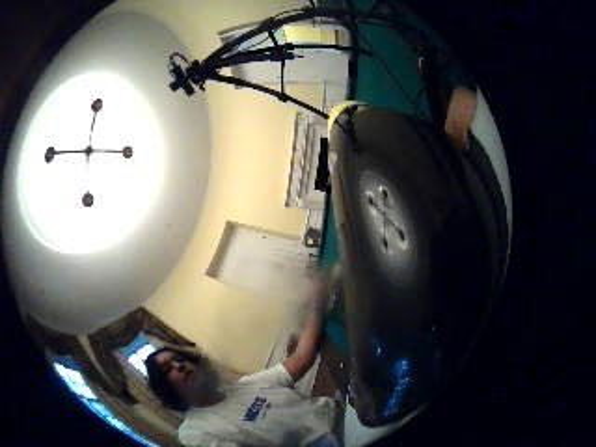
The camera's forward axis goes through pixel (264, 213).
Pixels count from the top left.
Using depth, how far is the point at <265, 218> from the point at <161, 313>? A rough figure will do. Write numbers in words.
three hundred twenty-two centimetres
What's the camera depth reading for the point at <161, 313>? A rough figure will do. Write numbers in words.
two hundred seventeen centimetres
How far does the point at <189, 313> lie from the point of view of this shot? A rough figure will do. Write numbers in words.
two hundred twenty-six centimetres
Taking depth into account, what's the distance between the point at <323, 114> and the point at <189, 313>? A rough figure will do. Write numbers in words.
three hundred forty-one centimetres
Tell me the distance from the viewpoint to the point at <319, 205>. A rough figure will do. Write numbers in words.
three hundred three centimetres
